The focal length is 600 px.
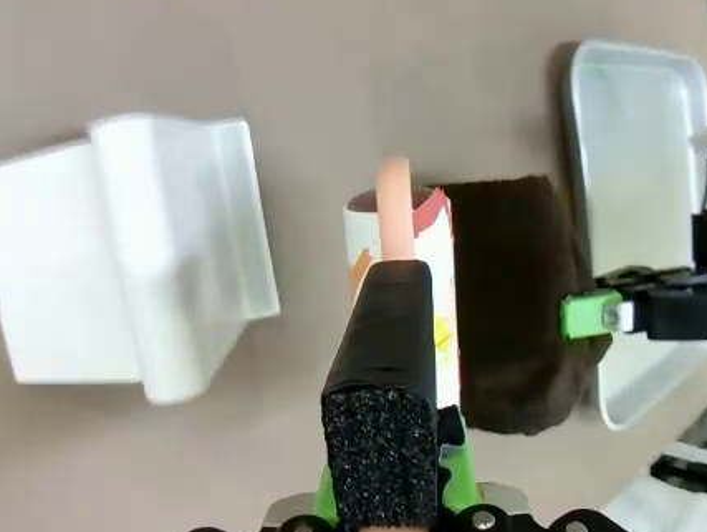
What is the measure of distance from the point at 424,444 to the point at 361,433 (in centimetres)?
1.2

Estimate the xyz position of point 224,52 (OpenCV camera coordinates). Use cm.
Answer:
(-7.1, -11.8, 31.4)

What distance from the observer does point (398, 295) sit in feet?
0.528

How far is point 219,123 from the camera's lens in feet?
1.001

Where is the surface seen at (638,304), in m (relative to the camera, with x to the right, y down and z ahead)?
(0.164, 0.022, 0.320)

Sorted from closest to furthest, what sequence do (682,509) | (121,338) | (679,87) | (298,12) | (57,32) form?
(121,338)
(57,32)
(298,12)
(679,87)
(682,509)

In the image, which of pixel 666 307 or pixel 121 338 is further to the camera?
pixel 666 307

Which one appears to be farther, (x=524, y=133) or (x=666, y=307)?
(x=524, y=133)

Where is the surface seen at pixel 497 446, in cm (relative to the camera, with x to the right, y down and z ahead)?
(11.9, 14.8, 47.1)

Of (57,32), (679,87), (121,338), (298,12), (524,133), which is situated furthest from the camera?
(679,87)

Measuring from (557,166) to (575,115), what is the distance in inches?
1.89

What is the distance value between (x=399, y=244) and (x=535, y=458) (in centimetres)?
38.5

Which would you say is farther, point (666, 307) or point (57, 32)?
point (666, 307)

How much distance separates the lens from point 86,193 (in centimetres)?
22.8

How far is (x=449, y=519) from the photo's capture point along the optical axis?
0.119m

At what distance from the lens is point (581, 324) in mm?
328

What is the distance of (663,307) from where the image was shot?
312mm

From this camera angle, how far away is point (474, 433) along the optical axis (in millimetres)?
453

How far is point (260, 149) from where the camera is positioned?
0.332 m

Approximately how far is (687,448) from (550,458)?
1928 millimetres

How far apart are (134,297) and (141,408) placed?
0.372ft

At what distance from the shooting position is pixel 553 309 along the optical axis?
33.1 cm

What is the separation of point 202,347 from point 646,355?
21.12 inches
